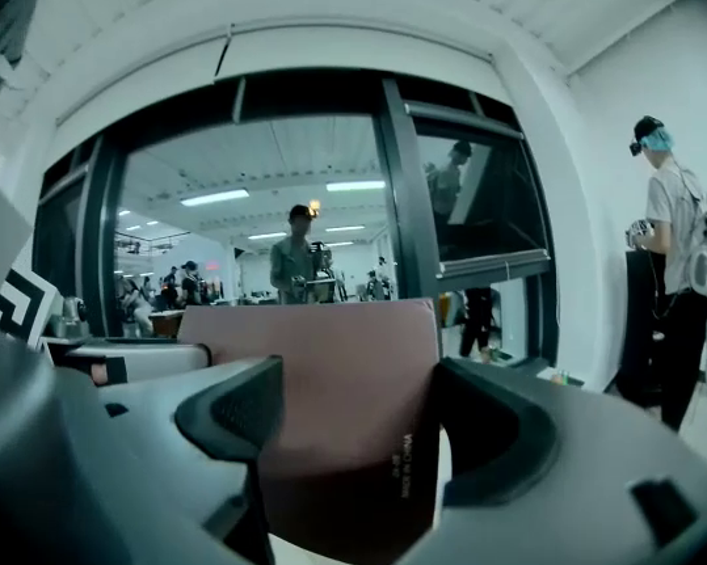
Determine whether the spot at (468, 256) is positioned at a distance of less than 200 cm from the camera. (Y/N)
Y
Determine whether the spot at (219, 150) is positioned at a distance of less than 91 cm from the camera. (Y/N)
N
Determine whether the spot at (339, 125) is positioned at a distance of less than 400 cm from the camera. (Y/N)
Y
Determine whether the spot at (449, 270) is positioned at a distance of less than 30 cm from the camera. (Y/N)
N
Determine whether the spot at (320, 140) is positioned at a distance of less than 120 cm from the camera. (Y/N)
N
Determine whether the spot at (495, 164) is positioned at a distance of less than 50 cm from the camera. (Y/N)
N
